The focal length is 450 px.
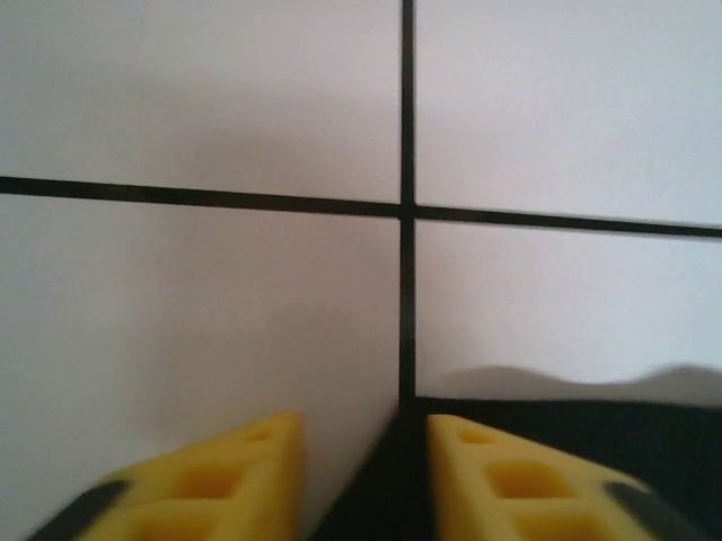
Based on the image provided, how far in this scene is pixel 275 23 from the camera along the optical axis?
108mm

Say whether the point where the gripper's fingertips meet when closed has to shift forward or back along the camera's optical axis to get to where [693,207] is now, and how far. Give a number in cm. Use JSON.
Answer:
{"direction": "forward", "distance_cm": 2.2}

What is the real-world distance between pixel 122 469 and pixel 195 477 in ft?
0.09

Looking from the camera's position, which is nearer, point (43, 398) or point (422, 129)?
point (43, 398)

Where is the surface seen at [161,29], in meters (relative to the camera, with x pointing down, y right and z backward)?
(-0.057, -0.046, -0.103)

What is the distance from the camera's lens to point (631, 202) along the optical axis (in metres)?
0.11

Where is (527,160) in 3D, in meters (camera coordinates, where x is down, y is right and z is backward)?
(-0.028, 0.042, -0.111)

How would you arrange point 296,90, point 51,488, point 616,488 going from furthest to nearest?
1. point 296,90
2. point 51,488
3. point 616,488

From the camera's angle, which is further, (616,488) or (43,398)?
(43,398)

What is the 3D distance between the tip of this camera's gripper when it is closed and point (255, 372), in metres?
0.03

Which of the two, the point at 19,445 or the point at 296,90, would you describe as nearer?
the point at 19,445

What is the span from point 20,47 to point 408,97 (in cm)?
8.8

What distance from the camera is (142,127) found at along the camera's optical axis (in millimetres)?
99

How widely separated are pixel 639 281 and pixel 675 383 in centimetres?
2.6

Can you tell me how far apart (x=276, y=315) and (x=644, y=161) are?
102 mm

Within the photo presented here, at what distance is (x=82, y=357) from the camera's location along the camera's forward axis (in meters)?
0.09

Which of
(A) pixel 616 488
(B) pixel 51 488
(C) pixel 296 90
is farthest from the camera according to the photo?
(C) pixel 296 90

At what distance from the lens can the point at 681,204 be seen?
0.12 m

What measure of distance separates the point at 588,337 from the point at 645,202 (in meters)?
0.04

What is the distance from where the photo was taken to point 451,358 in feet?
0.33

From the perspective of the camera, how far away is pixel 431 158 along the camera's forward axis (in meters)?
0.11

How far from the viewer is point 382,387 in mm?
97

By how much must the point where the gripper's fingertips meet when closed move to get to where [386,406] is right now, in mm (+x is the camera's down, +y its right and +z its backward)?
(-5, 5, -3)

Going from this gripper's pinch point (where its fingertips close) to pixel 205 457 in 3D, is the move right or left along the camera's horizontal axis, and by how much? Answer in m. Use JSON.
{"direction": "left", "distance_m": 0.026}

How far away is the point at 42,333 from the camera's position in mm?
89

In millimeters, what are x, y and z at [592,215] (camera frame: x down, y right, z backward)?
(-14, 59, -111)

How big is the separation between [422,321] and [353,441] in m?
0.03
